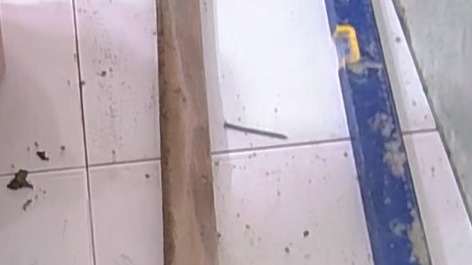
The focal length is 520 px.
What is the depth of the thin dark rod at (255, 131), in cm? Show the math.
Edge pixels: (223, 125), (287, 138)
True span ≈ 7.4 cm
Apparent span = √((287 - 223)² + (138 - 125)²) = 65 px
Depth = focal length × true span / apparent span = 520 × 7.4 / 65 = 59.2 cm
